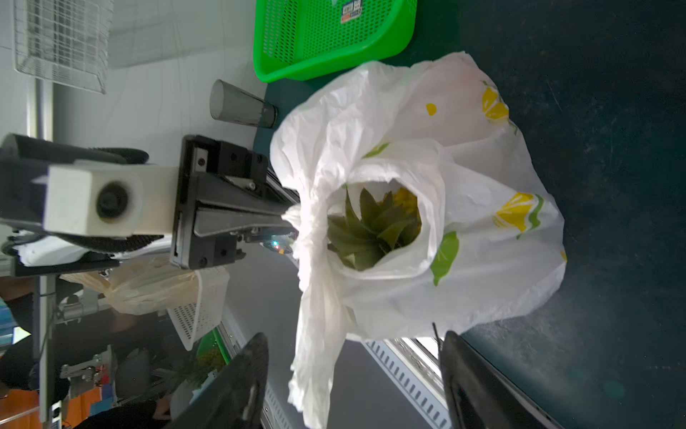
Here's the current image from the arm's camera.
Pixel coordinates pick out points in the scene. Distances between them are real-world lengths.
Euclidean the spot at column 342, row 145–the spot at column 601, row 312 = 32.3 centimeters
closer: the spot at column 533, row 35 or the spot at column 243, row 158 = The spot at column 243, row 158
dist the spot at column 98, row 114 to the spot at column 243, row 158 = 58.1 centimeters
